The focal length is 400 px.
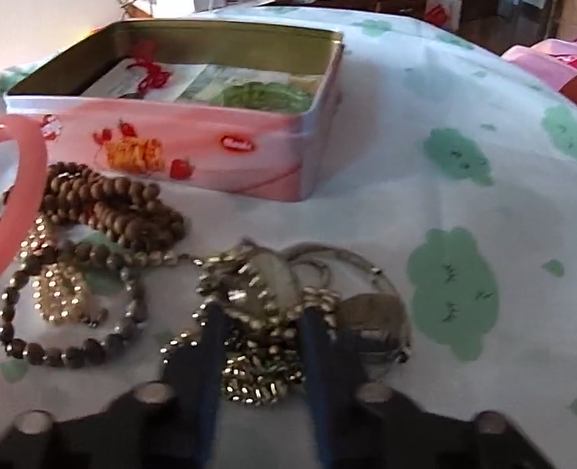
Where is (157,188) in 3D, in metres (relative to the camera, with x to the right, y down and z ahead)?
(-0.057, -0.020, 0.166)

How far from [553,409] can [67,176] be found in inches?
9.32

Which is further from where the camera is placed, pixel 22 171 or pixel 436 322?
pixel 436 322

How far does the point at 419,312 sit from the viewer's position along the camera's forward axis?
0.151m

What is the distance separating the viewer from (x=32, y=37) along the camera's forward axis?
1.122 m

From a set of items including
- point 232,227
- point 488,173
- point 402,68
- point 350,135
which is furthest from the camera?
point 402,68

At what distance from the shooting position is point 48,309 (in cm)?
13.7

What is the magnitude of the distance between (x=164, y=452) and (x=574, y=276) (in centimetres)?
19.1

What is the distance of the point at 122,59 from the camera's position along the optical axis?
0.307m

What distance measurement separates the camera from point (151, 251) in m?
0.165

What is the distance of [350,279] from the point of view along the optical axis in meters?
0.163

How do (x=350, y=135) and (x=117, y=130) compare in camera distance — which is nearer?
(x=117, y=130)

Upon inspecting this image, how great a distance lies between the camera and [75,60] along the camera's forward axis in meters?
0.250

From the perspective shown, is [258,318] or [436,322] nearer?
[258,318]

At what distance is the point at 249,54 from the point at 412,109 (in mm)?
134

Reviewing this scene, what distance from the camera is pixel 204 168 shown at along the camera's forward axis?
19.1 centimetres

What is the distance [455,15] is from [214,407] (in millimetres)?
3054

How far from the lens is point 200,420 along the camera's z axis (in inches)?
2.87

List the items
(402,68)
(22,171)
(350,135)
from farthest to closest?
(402,68) > (350,135) > (22,171)

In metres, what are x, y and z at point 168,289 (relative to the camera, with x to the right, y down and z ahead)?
(-0.049, 0.023, 0.155)

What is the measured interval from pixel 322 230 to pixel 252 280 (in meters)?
0.065

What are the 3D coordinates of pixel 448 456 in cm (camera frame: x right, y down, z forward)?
(3.2, 4.4, 6.5)

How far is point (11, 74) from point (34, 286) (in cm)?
26.9
